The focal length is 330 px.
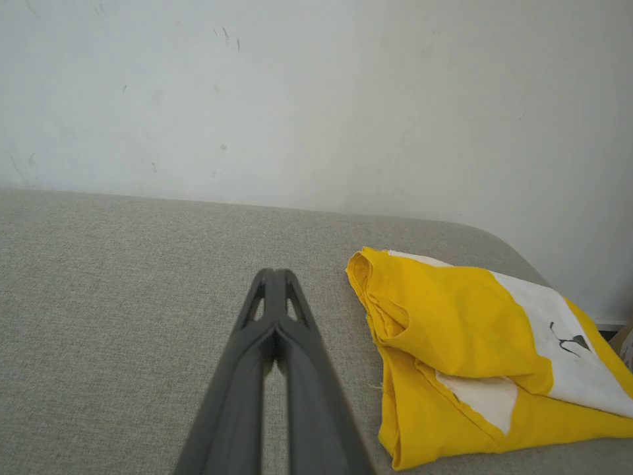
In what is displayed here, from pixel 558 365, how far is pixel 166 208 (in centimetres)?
43.7

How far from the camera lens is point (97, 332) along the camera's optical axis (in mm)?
229

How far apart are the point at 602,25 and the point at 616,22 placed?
1.8cm

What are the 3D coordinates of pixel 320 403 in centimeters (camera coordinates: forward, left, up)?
(6.3, -0.1, -3.2)

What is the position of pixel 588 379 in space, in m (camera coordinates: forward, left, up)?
(0.261, -0.203, -0.107)

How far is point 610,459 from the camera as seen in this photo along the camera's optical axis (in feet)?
0.772

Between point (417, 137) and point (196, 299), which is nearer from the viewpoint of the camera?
point (196, 299)

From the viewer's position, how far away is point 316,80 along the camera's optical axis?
489 mm

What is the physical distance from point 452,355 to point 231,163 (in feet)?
1.477

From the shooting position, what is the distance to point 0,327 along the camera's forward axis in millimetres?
215

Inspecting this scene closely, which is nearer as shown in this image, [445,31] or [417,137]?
[445,31]

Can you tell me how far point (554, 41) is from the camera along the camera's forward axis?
0.478 m

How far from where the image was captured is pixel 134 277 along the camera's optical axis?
28.3 centimetres

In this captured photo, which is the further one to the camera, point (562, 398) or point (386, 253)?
point (386, 253)

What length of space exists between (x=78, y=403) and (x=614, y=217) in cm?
84.5

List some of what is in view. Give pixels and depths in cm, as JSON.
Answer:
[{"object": "garment", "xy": [469, 344], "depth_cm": 25.1}]

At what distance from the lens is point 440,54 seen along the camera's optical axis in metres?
0.480

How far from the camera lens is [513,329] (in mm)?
275
